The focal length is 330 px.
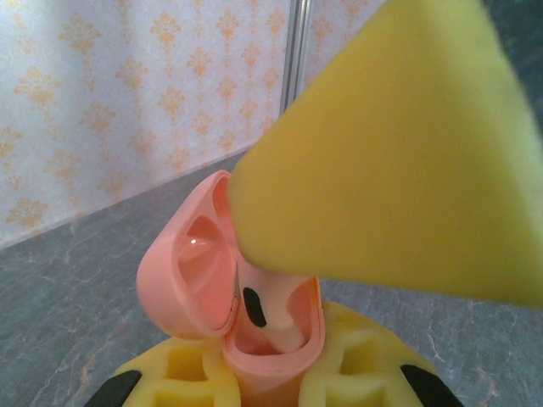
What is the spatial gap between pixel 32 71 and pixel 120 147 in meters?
0.18

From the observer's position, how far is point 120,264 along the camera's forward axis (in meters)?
0.50

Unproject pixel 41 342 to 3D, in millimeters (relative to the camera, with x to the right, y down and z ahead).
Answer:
(-268, 165, 392)

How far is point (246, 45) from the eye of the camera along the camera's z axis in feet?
2.34

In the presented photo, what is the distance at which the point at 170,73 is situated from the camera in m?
0.61

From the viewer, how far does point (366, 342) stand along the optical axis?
0.07m

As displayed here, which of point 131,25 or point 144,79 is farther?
point 144,79

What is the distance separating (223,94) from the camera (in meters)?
0.73

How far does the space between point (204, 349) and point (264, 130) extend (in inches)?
33.41

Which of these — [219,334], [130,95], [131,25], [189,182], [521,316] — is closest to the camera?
[219,334]

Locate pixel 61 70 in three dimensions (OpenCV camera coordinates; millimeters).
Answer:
(-299, -194, 479)

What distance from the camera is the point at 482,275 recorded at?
28 mm

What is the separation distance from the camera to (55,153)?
20.52 inches

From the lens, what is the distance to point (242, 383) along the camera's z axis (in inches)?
2.47

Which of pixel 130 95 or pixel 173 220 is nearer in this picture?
pixel 173 220

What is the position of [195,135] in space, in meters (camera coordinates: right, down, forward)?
(-0.155, -0.149, 0.719)

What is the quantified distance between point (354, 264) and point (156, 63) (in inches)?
24.91

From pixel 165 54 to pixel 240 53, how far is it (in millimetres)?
185

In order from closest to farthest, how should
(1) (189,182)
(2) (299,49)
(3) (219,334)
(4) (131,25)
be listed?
(3) (219,334)
(4) (131,25)
(1) (189,182)
(2) (299,49)

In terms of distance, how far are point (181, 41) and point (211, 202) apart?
2.000ft

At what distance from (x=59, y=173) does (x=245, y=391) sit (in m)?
0.59

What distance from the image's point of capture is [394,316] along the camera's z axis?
0.47m

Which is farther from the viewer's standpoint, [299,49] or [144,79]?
[299,49]
